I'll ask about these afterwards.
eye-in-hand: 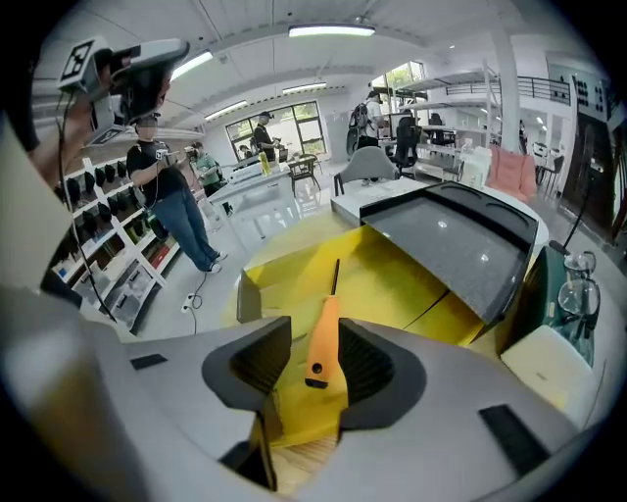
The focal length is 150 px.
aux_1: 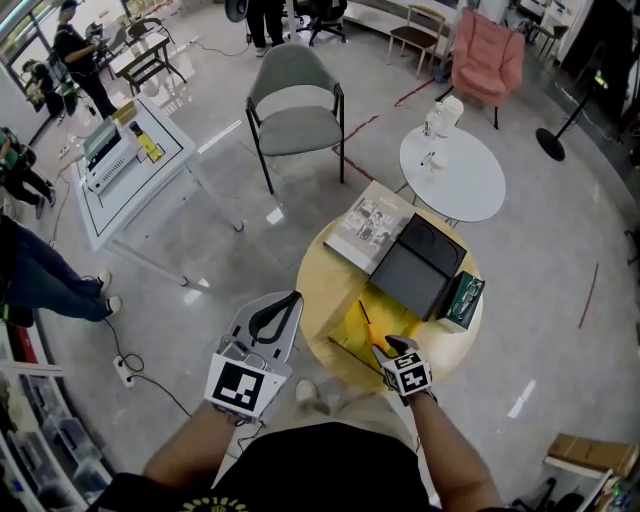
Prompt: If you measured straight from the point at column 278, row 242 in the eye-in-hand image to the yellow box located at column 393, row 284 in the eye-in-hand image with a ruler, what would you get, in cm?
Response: 25.9

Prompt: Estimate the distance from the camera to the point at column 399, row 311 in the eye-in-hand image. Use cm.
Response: 14.9

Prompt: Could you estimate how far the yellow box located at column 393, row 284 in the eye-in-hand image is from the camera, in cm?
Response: 17.6

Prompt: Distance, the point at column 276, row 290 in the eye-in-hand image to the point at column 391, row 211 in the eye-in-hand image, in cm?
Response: 21.5

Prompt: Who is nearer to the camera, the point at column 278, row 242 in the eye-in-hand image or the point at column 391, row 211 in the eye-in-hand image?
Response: point at column 391, row 211 in the eye-in-hand image

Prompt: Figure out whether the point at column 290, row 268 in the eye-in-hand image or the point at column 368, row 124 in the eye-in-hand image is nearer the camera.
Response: point at column 290, row 268 in the eye-in-hand image

